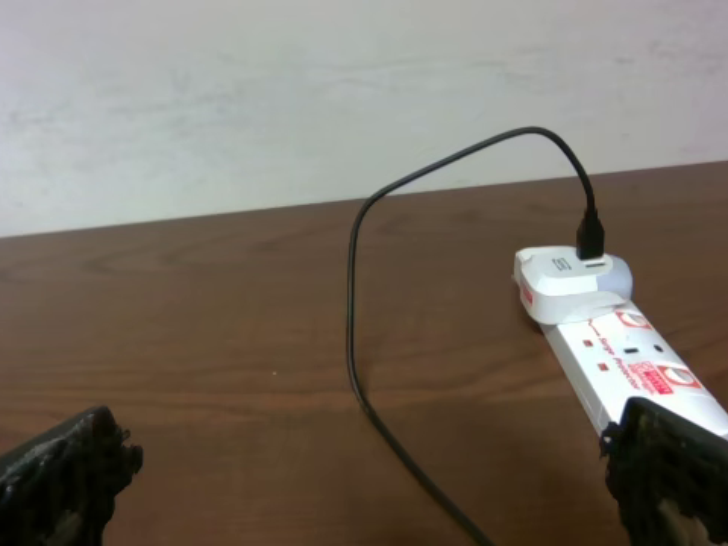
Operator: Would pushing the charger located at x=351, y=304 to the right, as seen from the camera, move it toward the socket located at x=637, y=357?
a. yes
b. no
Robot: a.
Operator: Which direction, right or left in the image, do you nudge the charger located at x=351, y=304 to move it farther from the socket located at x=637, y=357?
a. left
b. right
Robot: a.
